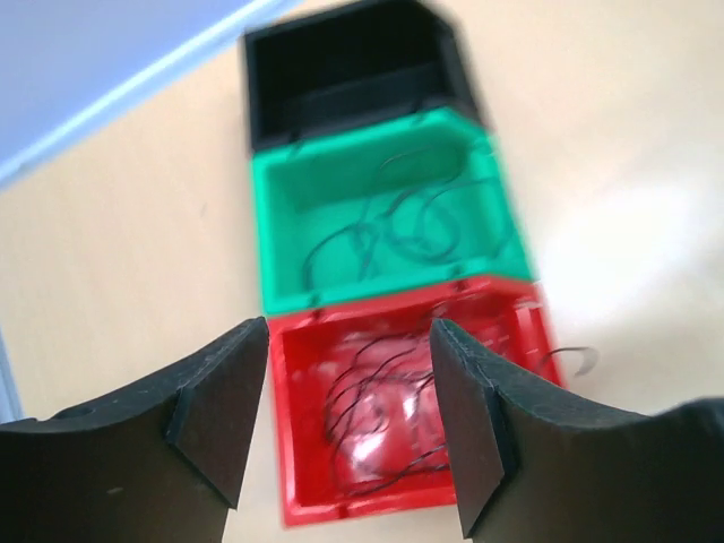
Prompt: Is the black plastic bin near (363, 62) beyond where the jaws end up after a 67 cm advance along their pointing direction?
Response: no

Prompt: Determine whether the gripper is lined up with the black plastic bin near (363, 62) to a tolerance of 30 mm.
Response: no

